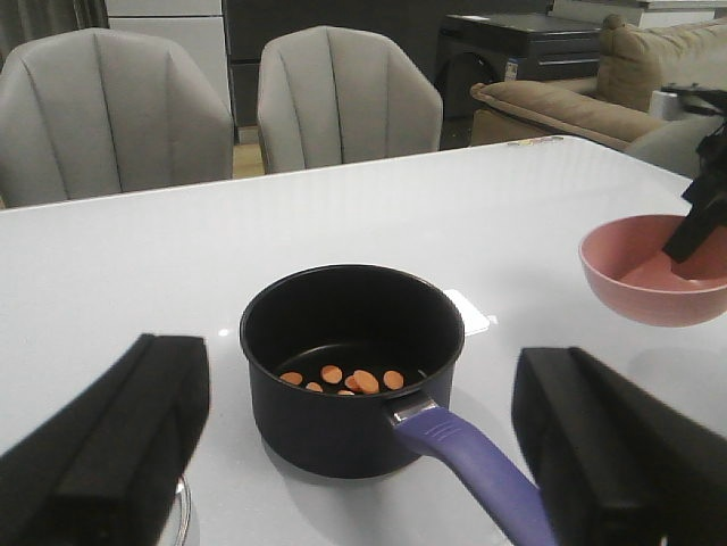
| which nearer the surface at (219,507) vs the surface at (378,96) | the surface at (219,507) |
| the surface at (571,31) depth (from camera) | 1.998 m |
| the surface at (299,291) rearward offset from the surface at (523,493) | 0.204 m |
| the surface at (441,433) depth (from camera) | 0.323 m |
